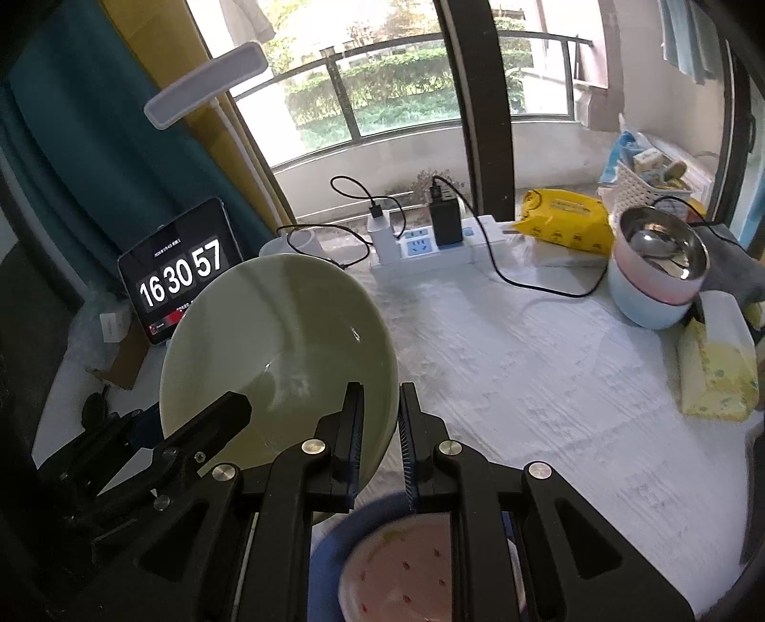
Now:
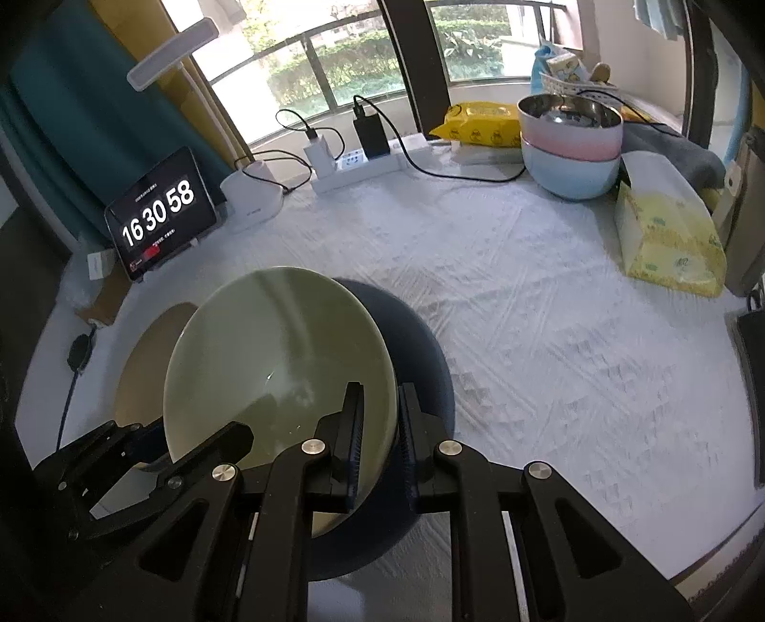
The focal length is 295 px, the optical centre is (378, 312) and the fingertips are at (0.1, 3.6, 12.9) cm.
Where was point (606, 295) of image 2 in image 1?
[665, 435]
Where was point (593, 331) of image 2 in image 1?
[651, 474]
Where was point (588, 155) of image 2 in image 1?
[673, 300]
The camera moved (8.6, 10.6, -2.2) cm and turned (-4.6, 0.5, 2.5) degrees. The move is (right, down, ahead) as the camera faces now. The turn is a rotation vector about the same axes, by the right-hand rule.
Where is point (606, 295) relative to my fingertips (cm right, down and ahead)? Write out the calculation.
In image 1: (665, 435)
Lens distortion: too large to triangulate
Depth ≈ 18.8 cm
Right of the camera ≈ 18.7 cm
Down from the camera ≈ -1.4 cm
From the fingertips = (right, down, depth) - fingertips = (18.7, -1.4, 18.8) - (0.1, 3.6, 12.9) = (18.6, -5.0, 5.9) cm
Would the fingertips close on that exact spot? no
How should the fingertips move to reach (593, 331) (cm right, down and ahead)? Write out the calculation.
In image 1: (651, 474)
Lens distortion: too large to triangulate
Depth ≈ 17.7 cm
Right of the camera ≈ 16.0 cm
Down from the camera ≈ 1.4 cm
From the fingertips = (right, down, depth) - fingertips = (16.0, 1.4, 17.7) - (0.1, 3.6, 12.9) = (15.9, -2.2, 4.8) cm
Would the fingertips close on that exact spot? no
